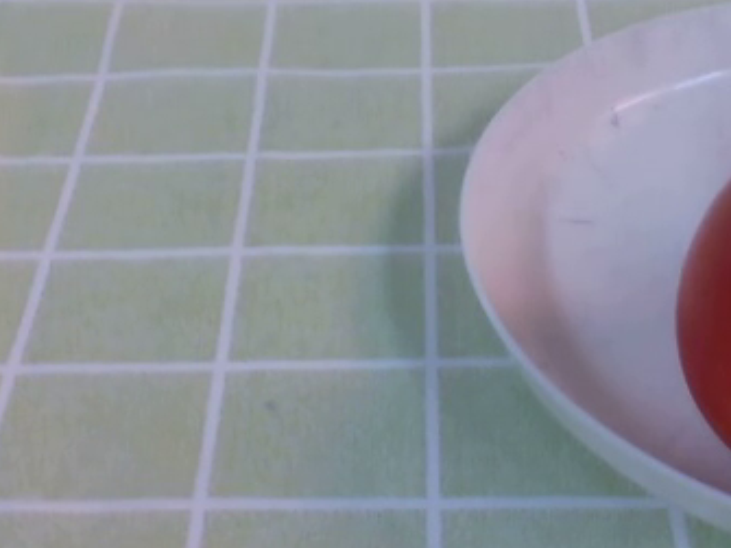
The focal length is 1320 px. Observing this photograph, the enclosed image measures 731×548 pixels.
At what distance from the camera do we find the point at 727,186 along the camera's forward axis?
0.824 feet

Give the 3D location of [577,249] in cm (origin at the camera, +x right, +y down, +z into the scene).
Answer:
(5.2, -0.6, 32.4)

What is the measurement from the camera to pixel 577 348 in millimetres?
298

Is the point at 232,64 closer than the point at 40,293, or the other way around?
the point at 40,293

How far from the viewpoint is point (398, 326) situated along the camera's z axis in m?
0.31

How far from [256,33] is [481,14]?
70 mm

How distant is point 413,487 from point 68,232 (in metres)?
0.12

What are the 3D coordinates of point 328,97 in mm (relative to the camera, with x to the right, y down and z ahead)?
(-11, -51, 384)

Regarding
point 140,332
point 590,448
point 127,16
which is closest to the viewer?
point 590,448

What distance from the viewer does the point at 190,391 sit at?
0.30 meters

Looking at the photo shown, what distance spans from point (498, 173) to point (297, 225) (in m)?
0.05

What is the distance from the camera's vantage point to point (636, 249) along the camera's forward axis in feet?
1.06

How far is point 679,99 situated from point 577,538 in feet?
0.48

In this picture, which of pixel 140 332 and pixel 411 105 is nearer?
pixel 140 332

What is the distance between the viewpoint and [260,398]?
0.30 metres

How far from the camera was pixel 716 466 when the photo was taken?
0.890 feet

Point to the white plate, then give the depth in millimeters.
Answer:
(607, 210), 335 millimeters

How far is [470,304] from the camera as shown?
1.037ft
